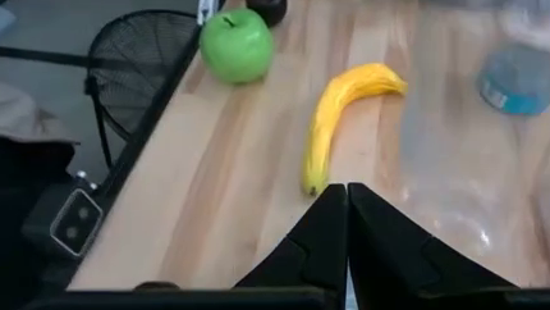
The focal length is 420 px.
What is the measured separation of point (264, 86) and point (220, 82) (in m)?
0.051

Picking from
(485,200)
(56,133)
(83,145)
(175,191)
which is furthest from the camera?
(83,145)

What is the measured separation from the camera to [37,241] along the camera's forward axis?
0.331 meters

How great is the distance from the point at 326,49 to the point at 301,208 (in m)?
0.225

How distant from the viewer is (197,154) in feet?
1.390

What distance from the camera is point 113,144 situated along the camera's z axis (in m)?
1.403

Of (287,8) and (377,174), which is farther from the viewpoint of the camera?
(287,8)

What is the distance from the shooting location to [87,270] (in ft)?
1.174

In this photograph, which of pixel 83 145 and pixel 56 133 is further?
pixel 83 145

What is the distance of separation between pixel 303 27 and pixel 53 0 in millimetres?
2168

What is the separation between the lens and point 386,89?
0.441m

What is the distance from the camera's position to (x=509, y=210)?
35.2 cm

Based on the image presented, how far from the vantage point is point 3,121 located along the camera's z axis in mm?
722

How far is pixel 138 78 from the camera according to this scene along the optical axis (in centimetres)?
119.8

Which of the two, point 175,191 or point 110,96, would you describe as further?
point 110,96

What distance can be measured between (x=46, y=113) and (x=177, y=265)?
600 millimetres

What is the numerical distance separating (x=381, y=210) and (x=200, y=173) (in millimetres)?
336

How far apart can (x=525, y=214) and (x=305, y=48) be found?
30.7 centimetres

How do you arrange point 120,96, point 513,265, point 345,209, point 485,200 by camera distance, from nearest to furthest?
point 345,209, point 513,265, point 485,200, point 120,96

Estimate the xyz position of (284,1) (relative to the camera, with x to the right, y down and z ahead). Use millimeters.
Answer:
(13, -194, 519)

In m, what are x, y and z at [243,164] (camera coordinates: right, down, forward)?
(-0.029, 0.009, 0.411)

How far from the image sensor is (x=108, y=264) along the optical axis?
1.181 feet

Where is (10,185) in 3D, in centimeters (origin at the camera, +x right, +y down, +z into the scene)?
(-39.6, 4.4, 66.6)
